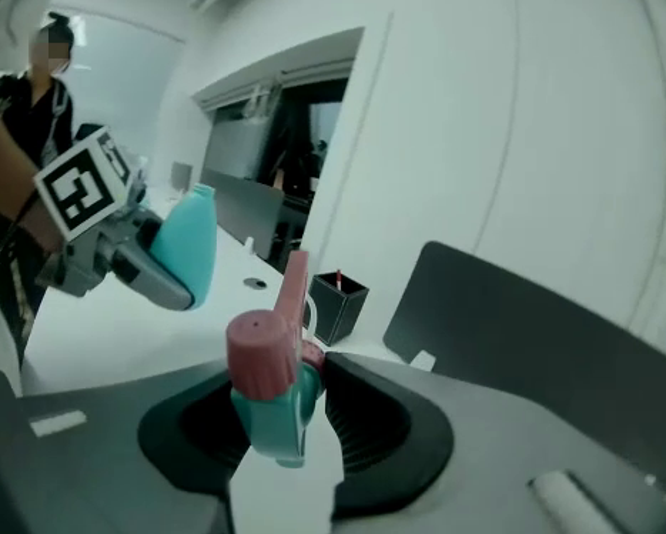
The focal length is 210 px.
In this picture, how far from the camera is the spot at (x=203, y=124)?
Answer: Approx. 1798 mm
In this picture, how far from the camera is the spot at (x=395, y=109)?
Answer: Approx. 591 mm
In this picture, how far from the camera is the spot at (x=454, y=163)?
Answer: Approx. 532 mm
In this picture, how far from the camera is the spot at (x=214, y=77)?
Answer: Approx. 1247 mm
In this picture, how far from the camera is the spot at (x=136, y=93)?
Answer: Approx. 1120 mm
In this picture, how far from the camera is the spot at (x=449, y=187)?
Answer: Approx. 549 mm
